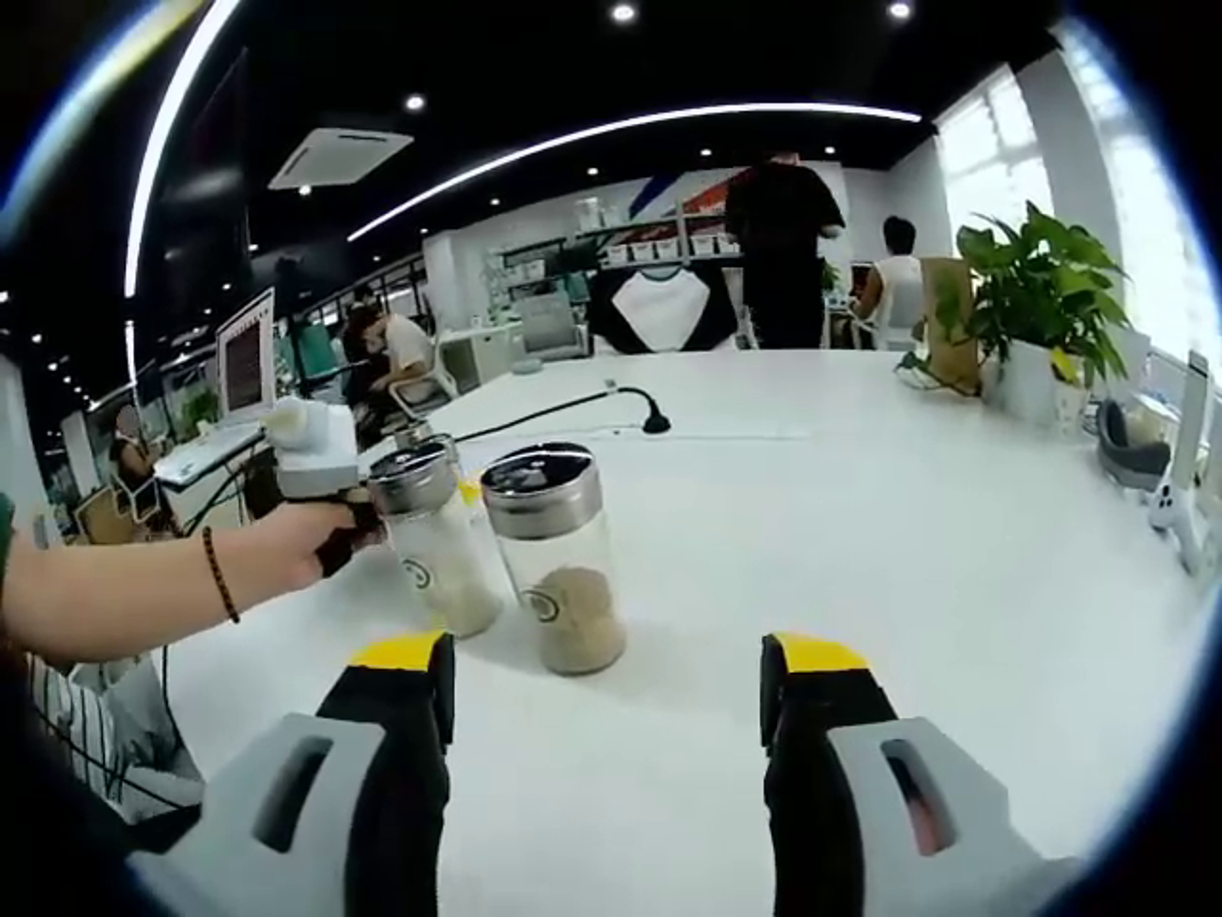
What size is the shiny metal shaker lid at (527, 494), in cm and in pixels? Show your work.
Physical size ~ 4.9 cm
Edge pixels: (488, 505), (599, 477)
Size in pixels = sqrt((599 - 488)**2 + (505 - 477)**2) = 114 px
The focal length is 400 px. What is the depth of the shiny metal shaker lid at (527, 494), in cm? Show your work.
Distance from the camera = focal length * physical size / size in pixels = 400 * 4.9 / 114 = 17.2 cm
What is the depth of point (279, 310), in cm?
131.0
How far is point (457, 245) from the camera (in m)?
5.278
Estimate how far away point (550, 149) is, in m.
3.810
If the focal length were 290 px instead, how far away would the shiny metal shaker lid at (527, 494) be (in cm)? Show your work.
Distance from the camera = focal length * physical size / size in pixels = 290 * 4.9 / 114 = 12.5 cm
